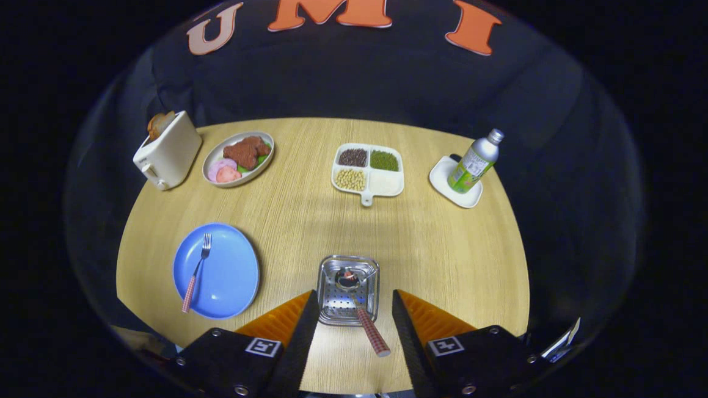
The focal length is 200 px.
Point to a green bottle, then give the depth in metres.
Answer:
(476, 160), 0.310 metres

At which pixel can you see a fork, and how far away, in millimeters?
[196,271], 266 millimeters

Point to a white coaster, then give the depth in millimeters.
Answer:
(443,176), 438 millimeters

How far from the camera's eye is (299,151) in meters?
0.478

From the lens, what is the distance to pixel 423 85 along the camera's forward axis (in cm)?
48.7

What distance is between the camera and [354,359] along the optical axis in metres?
0.210

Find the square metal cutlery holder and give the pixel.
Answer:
(332, 298)

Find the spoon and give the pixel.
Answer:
(360, 306)

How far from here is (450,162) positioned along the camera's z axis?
1.533 ft

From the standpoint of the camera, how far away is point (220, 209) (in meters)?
0.366

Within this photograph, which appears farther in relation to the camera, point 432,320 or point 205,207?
point 205,207

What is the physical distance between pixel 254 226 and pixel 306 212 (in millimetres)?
108

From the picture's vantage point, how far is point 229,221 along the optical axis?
0.351 meters

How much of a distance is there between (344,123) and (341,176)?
262 millimetres

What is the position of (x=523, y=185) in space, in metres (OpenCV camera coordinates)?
(0.732, -0.086, 0.634)

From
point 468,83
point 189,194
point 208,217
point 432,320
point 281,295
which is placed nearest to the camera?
point 432,320

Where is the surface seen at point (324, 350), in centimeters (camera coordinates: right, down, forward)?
(-4.7, 26.5, 21.9)

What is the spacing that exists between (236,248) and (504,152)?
0.941m

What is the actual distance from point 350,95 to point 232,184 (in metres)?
0.454

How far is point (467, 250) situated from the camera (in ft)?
1.097

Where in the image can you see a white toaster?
[167,150]

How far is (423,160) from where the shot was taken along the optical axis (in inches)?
18.88
